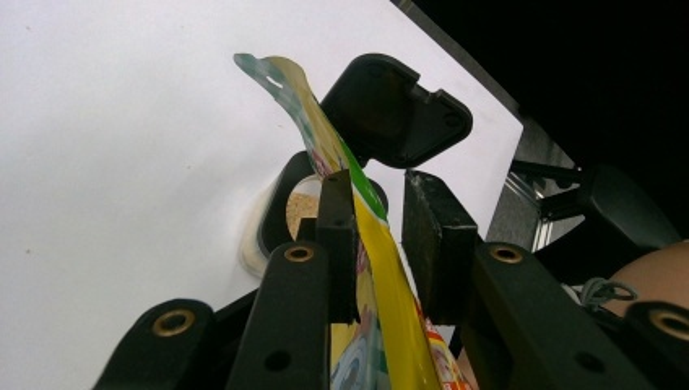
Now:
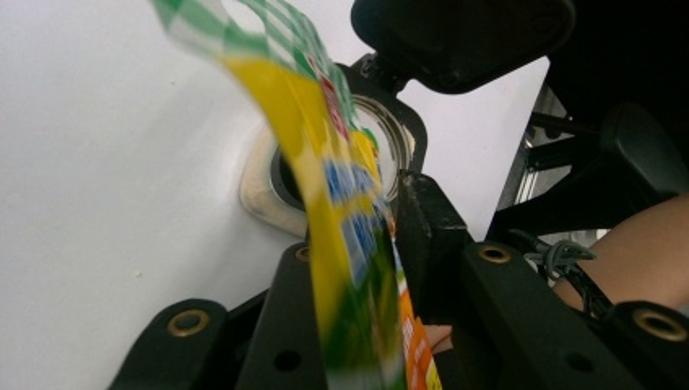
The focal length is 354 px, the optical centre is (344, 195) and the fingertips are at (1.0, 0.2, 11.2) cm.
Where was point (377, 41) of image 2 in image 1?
[341, 132]
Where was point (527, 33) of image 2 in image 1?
[443, 126]
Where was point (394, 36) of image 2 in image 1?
[355, 127]
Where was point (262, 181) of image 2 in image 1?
[257, 243]
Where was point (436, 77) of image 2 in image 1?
[389, 156]
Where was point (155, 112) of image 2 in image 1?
[173, 191]
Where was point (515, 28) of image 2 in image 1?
[435, 123]
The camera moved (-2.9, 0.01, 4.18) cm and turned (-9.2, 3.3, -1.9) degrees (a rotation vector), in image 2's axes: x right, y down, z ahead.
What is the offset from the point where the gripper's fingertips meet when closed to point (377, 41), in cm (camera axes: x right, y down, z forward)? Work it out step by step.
In image 1: (341, 132)
Lens distortion: small
Without the rotation = (341, 132) rotated by (9.2, -3.3, 1.9) degrees = (323, 70)
Shift in x = 323 - 377 = -54 px
Pixels from centre = 323 - 344 = -21 px
Depth = (focal length * move right - pixels from centre * move ahead) / shift = (354 * (-2.9) - (-21) * 4.18) / (-54) = (-1026.6 - (-87.78)) / (-54) = -938.82 / (-54) = 17.4 cm
Right of the camera = (x - centre x) * depth / focal length = (377 - 344) * 17.4 / 354 = 1.6 cm
Down from the camera = (y - centre y) * depth / focal length = (41 - 195) * 17.4 / 354 = -7.6 cm
From the fingertips = (right, down, depth) - fingertips = (1.6, -7.6, 17.4) - (1.0, 0.2, 11.2) = (0.6, -7.8, 6.2) cm
If I closed now, would that point be between the fingertips? no
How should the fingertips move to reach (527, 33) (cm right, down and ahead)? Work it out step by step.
In image 1: (443, 126)
Lens distortion: small
Without the rotation = (443, 126) rotated by (9.2, -3.3, 1.9) degrees = (428, 69)
Shift in x = 428 - 527 = -99 px
Pixels from centre = 428 - 344 = 84 px
Depth = (focal length * move right - pixels from centre * move ahead) / shift = (354 * (-2.9) - 84 * 4.18) / (-99) = (-1026.6 - 351.12) / (-99) = -1377.72 / (-99) = 13.9 cm
Right of the camera = (x - centre x) * depth / focal length = (527 - 344) * 13.9 / 354 = 7.2 cm
Down from the camera = (y - centre y) * depth / focal length = (33 - 195) * 13.9 / 354 = -6.4 cm
From the fingertips = (right, down, depth) - fingertips = (7.2, -6.4, 13.9) - (1.0, 0.2, 11.2) = (6.2, -6.6, 2.7) cm
If I closed now, would that point be between the fingertips? no
